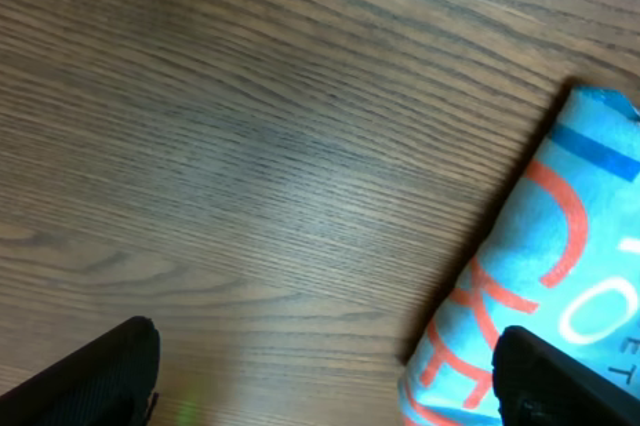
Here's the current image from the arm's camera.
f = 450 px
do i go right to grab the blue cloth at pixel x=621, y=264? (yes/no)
yes
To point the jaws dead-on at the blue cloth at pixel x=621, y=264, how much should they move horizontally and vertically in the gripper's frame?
right 12.2 centimeters, down 3.9 centimeters
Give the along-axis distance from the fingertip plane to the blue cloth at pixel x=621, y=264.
8.1 centimeters
